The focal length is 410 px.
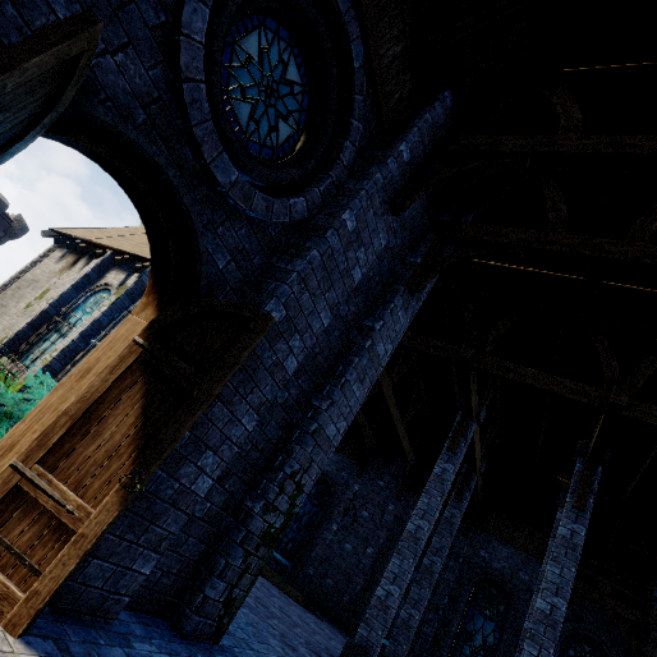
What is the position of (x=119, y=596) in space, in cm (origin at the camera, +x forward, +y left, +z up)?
(351, 177, -224)

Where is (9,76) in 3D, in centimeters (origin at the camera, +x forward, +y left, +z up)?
(173, 144, 114)

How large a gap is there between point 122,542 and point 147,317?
6.08ft

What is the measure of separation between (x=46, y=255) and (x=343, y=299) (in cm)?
1887

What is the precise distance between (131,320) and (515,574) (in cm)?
1768

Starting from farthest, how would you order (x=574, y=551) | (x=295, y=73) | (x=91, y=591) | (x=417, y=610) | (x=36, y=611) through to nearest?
1. (x=417, y=610)
2. (x=574, y=551)
3. (x=295, y=73)
4. (x=91, y=591)
5. (x=36, y=611)

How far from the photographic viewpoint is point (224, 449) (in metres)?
4.08

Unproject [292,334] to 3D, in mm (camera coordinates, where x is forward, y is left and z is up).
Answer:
(4471, 411, -49)

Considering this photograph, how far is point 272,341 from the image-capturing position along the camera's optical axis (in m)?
4.24

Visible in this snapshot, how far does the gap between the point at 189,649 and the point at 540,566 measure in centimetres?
1588

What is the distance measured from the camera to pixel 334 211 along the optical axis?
15.8 feet

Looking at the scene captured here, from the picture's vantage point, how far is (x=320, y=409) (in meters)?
5.60

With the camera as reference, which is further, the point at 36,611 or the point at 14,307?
the point at 14,307

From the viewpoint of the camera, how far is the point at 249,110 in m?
3.92

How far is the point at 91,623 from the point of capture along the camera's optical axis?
10.9 ft

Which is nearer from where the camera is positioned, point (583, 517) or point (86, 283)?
point (583, 517)

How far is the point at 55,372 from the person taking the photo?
12662mm

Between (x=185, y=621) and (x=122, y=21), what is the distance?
5.48 m

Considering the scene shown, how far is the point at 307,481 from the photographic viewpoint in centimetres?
565

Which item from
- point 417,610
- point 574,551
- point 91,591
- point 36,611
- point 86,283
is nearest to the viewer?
point 36,611

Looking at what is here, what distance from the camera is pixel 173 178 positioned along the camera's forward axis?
3102 millimetres

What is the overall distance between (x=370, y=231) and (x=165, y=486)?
3649 millimetres

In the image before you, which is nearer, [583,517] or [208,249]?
[208,249]
